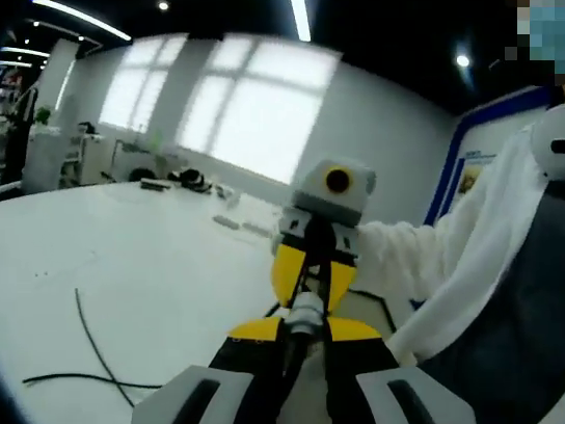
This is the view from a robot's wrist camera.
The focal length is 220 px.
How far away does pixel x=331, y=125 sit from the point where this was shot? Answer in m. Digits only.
2.29
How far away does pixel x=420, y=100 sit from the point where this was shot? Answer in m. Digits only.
2.03
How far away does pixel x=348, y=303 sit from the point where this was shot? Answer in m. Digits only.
2.19
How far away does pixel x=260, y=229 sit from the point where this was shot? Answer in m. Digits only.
1.28
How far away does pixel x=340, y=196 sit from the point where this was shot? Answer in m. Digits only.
0.22
